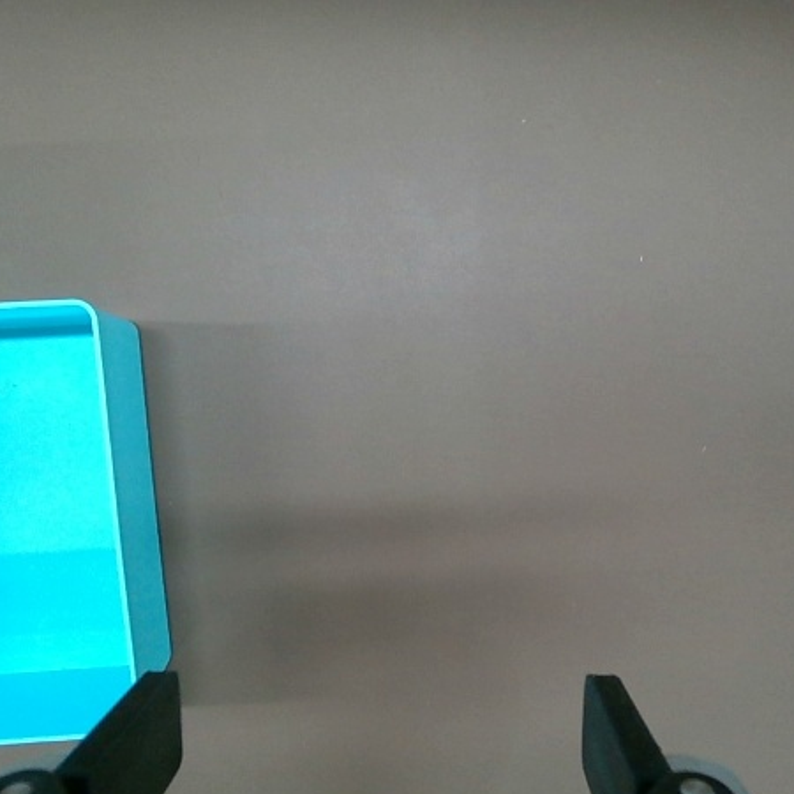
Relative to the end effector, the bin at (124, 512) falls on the left.
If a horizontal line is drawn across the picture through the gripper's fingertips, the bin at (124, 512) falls above it.
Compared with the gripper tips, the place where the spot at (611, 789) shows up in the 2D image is lower.
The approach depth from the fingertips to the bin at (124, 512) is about 329 mm.
